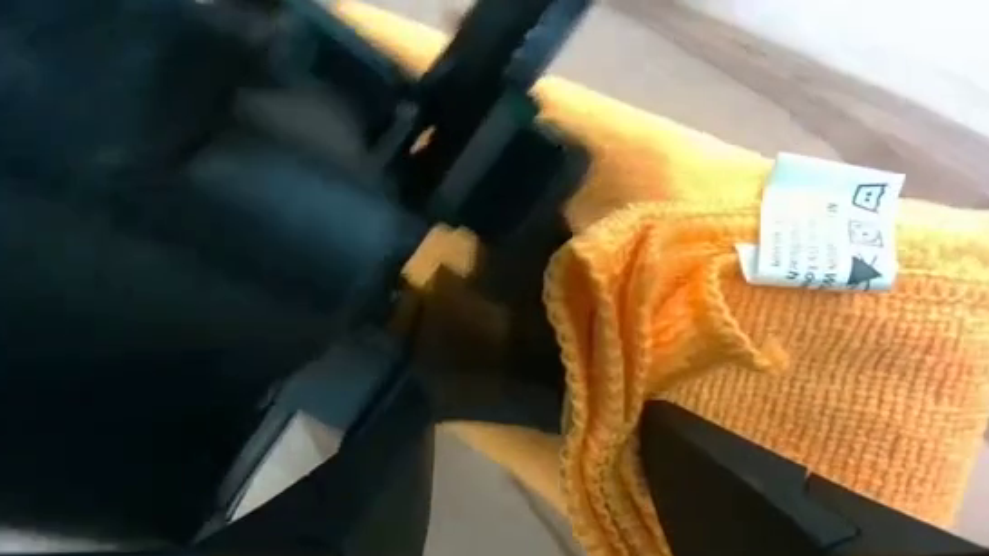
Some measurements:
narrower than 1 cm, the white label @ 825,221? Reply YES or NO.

NO

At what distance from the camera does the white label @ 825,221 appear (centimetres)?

11.0 cm

